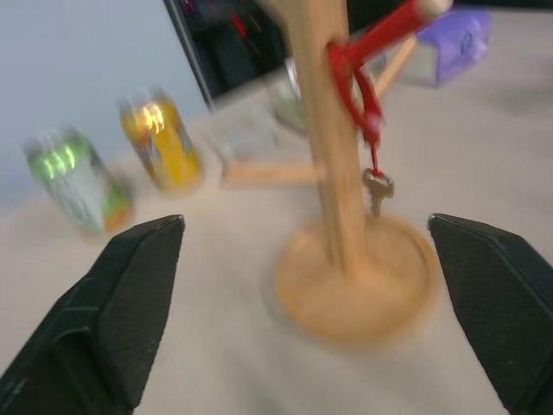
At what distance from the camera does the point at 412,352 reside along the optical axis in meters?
0.225

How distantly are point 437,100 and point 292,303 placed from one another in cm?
39.1

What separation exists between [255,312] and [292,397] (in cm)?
7.7

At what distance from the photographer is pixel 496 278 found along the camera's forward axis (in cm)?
7.1

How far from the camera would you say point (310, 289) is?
269 millimetres

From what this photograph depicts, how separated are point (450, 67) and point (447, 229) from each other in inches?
19.17

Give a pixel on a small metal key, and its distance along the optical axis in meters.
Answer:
(378, 189), 0.211 meters

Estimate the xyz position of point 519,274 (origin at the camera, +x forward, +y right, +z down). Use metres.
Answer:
(0.065, 0.047, 0.013)

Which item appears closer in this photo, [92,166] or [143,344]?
[143,344]

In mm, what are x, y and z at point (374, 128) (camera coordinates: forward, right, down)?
(168, 48, -40)

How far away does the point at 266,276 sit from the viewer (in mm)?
311

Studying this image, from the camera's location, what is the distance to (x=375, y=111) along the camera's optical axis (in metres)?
0.162

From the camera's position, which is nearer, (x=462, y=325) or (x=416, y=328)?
(x=462, y=325)

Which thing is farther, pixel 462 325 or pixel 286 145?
pixel 286 145

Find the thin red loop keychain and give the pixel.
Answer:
(359, 91)

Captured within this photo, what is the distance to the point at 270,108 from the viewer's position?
575 millimetres

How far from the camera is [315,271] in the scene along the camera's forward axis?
0.927 feet

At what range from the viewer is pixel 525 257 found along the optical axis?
70 mm

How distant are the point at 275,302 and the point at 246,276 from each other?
0.141 ft
